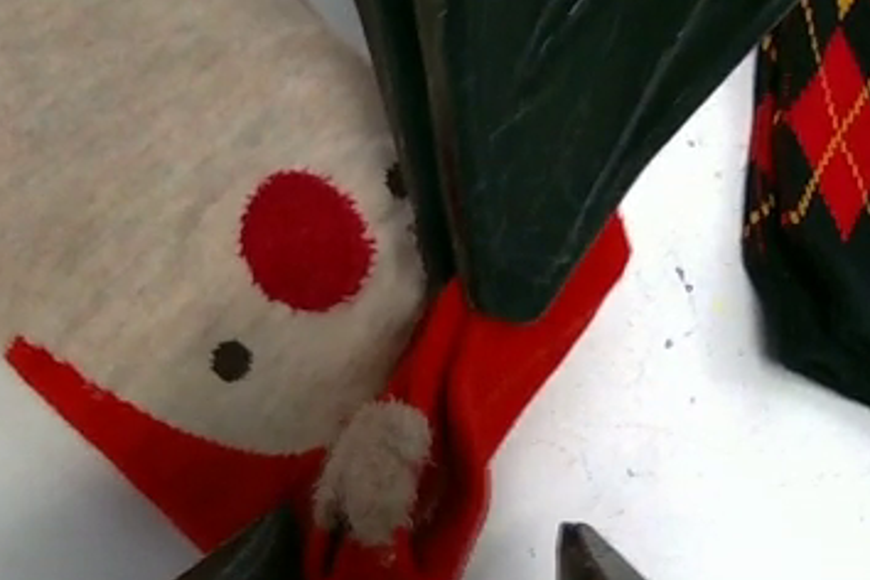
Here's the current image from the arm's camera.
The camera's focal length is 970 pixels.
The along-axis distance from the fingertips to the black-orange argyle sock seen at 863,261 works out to 9.7 centimetres.
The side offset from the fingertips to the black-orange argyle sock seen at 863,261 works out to 10.1 centimetres right.
